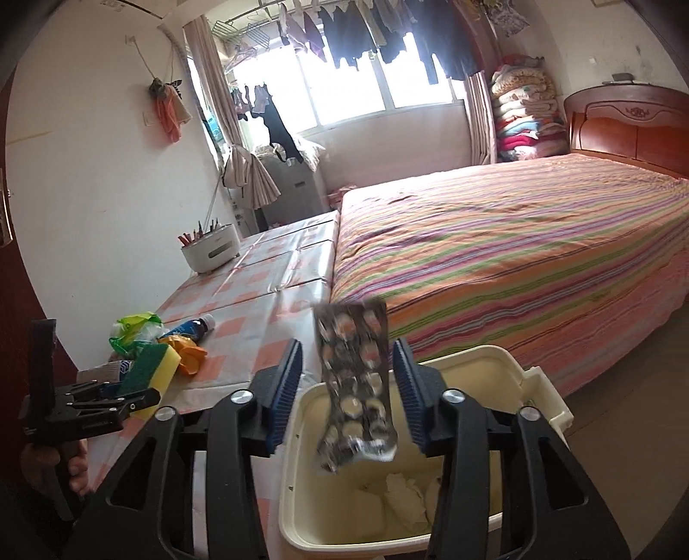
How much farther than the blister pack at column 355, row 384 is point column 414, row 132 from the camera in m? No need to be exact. Estimated 2.29 m.
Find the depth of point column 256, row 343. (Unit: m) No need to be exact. Depth: 0.37 m.
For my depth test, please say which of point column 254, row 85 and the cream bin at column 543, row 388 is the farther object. Point column 254, row 85 is further away.
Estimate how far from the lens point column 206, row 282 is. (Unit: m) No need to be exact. About 0.75 m from the camera.
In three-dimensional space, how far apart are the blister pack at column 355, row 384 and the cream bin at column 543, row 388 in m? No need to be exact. My estimate is 0.18 m.
